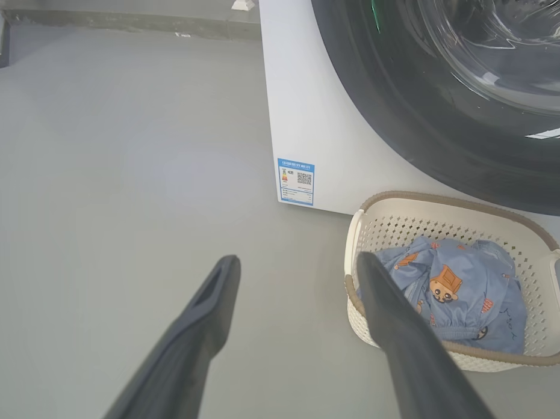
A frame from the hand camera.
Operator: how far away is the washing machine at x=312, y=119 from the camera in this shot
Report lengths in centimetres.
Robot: about 42.5 centimetres
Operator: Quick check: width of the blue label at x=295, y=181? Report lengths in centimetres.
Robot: about 6.4 centimetres
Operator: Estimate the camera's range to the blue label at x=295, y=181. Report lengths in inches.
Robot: about 21.1 inches
